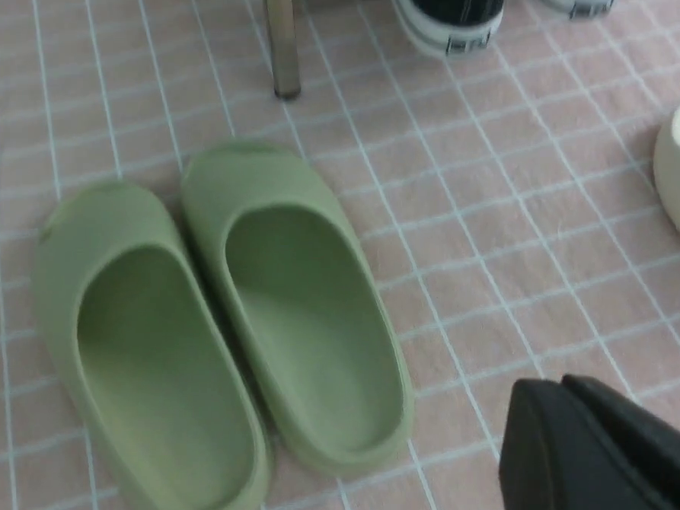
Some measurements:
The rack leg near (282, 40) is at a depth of 525 millimeters.
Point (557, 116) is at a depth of 568 millimeters.
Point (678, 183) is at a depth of 505 millimeters.
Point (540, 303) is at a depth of 479 millimeters.
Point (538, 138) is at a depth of 556 millimeters.
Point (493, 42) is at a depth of 613 millimeters.
